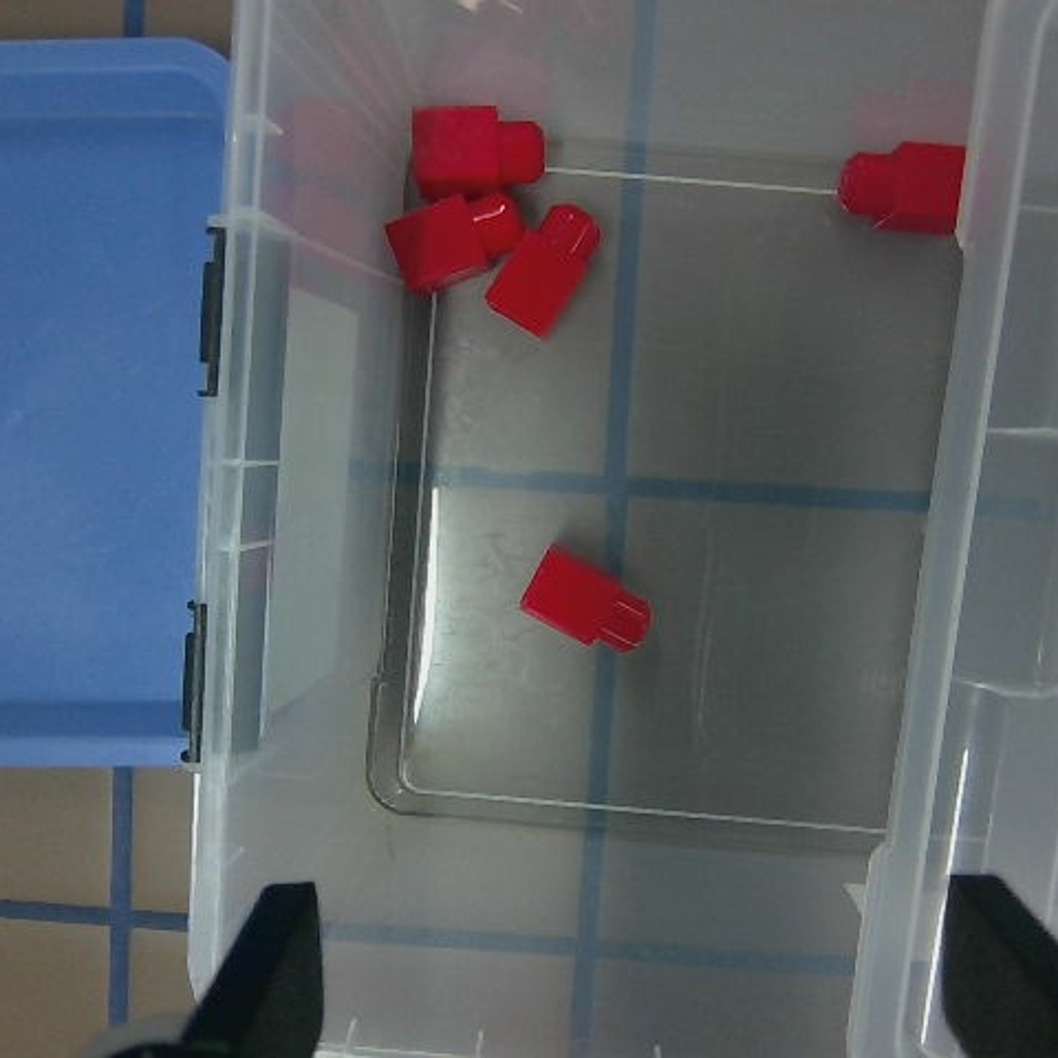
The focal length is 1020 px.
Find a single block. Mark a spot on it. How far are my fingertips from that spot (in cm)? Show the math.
Where the fingertips would meet: at (624, 898), depth ≈ 16.0 cm
Single block: at (585, 602), depth ≈ 45.8 cm
Forward = object depth - fingertip depth = 45.8 - 16.0 = 29.8 cm
Right of the fingertips ≈ 0.4 cm
Down from the fingertips ≈ -2.5 cm
Total distance = √(forward² + right² + down²) = √(29.8² + 0.4² + (-2.5)²) = 29.9 cm
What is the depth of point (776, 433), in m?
0.483
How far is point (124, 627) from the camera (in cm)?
50.2
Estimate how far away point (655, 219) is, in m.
0.474
